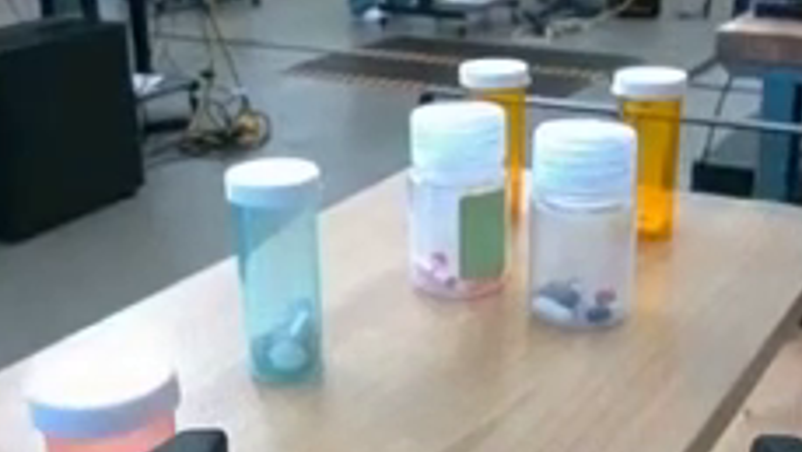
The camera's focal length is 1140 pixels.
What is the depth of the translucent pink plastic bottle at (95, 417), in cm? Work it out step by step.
Physical span ~ 2.5 cm
Edge pixels: (43, 433), (178, 394)
Span in the image = sqrt((178 - 43)**2 + (433 - 394)**2) = 141 px
Distance = focal length * physical span / span in the image = 1140 * 2.5 / 141 = 20.2 cm
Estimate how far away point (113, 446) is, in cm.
21.3
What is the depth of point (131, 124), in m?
3.57
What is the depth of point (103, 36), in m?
3.45
